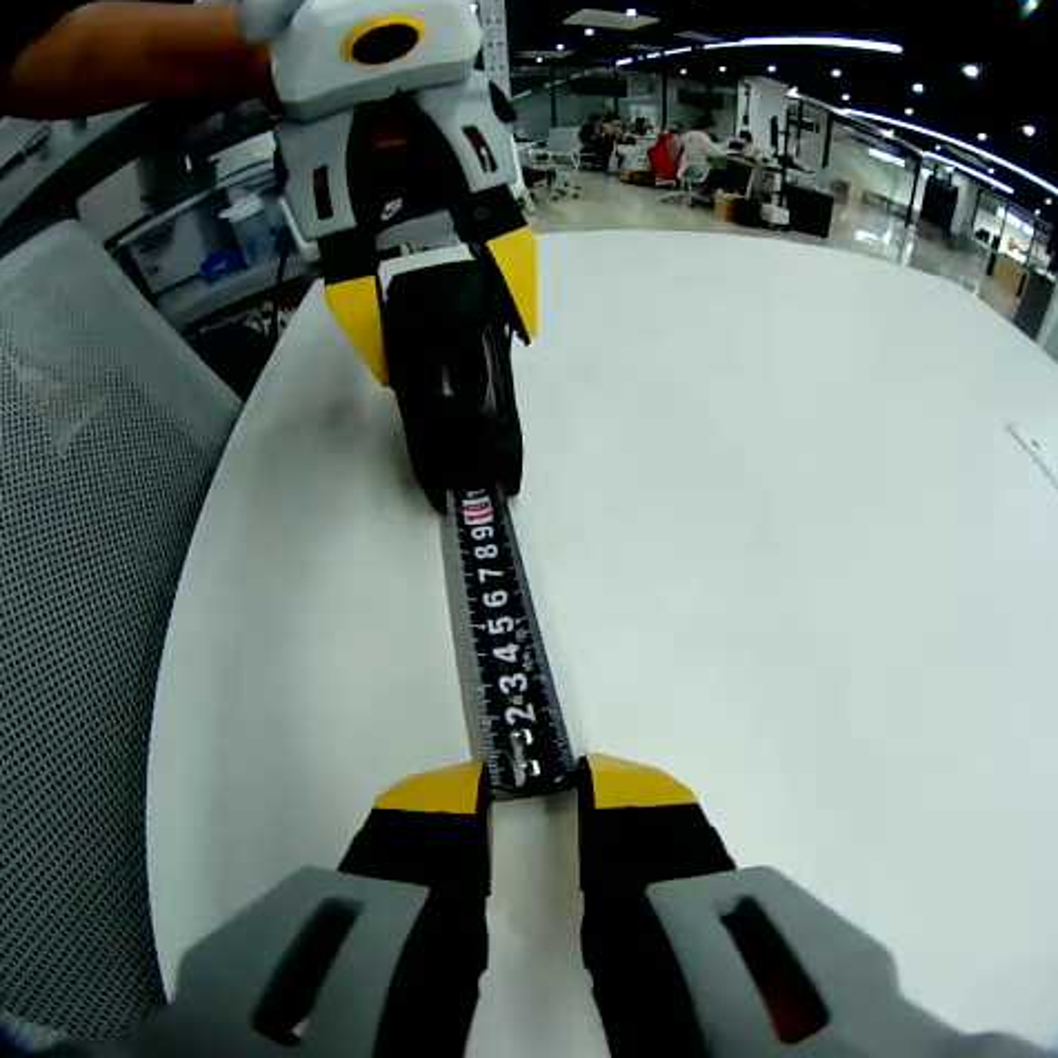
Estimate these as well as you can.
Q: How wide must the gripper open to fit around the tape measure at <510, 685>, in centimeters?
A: 2.5
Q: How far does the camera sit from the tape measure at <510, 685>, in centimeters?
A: 12.8
